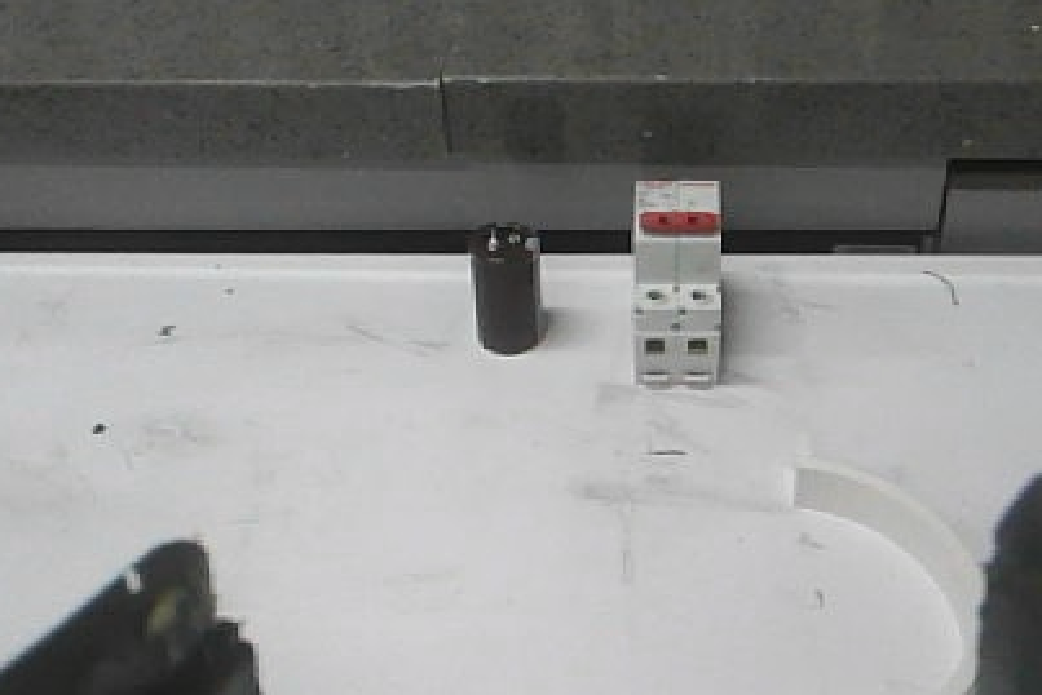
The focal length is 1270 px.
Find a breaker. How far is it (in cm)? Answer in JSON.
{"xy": [673, 280], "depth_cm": 51.5}
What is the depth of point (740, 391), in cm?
52.8
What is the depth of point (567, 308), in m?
0.58
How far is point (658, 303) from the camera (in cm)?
50.8
